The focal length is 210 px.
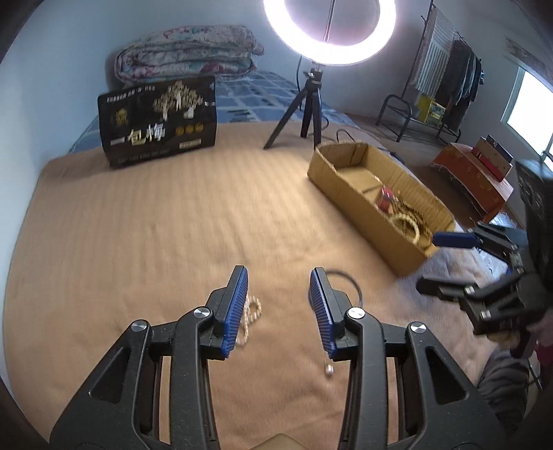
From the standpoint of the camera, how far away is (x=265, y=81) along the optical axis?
1028 millimetres

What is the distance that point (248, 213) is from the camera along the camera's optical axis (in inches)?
12.20

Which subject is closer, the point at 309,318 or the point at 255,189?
the point at 309,318

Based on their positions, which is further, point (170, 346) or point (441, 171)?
point (441, 171)

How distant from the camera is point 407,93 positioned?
1.564 meters

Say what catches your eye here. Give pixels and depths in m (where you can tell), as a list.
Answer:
- cardboard box [345,183]: 0.298 m
- small pearl earring [328,369]: 0.177 m
- pearl strand [250,316]
- folded quilt [187,52]: 0.704 m

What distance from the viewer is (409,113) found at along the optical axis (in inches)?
56.26

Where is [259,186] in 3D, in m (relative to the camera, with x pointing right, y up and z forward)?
(-0.031, 0.053, 0.354)

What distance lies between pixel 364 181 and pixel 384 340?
396 mm

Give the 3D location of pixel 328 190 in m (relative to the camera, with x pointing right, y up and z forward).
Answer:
(0.085, 0.047, 0.348)

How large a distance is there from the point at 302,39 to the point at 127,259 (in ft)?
1.434

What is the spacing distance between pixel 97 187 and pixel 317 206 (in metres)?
0.403

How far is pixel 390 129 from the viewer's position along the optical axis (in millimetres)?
1697

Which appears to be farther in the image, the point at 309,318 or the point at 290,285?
the point at 290,285

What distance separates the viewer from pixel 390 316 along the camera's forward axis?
227mm

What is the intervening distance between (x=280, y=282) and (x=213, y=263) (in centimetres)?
8.4

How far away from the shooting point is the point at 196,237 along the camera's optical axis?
26.4 centimetres

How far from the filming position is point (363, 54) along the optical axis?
30.0 cm
